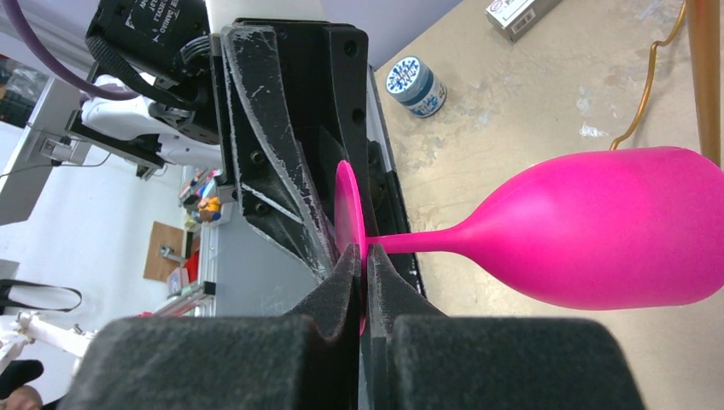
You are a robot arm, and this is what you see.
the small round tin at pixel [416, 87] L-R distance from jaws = 2.7 inches right
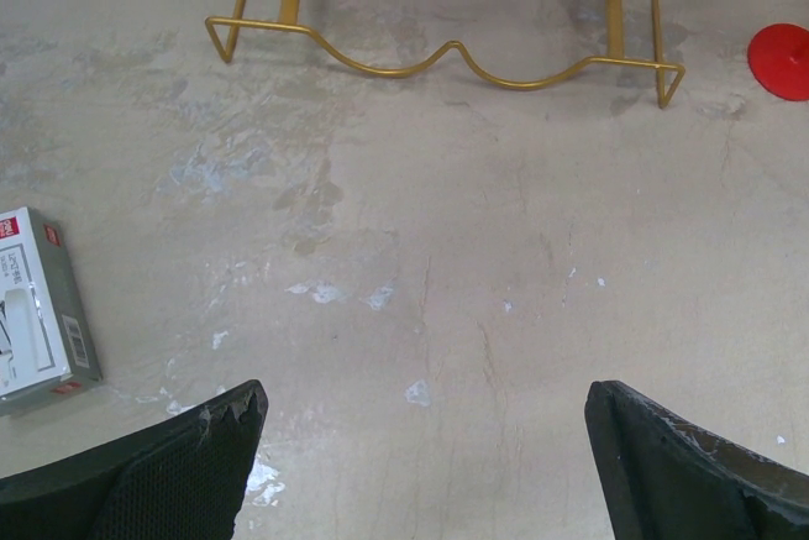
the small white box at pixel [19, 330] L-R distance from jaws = 9.6 inches left
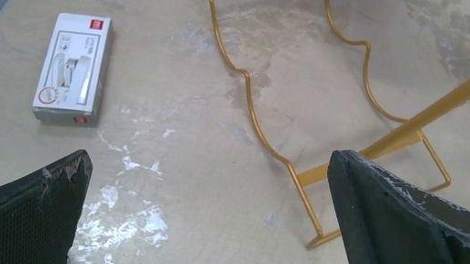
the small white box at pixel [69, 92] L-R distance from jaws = 5.9 inches left
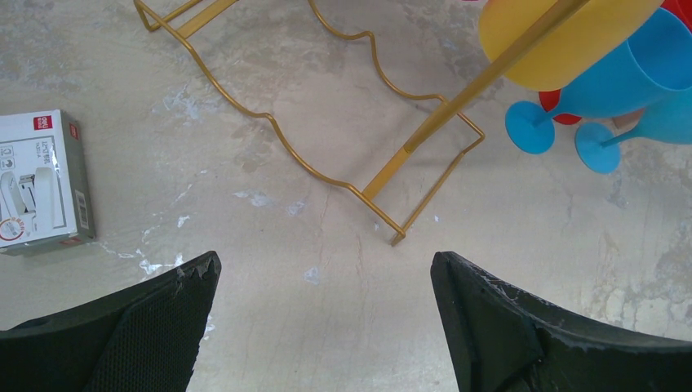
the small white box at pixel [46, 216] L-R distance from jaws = 9.1 inches left
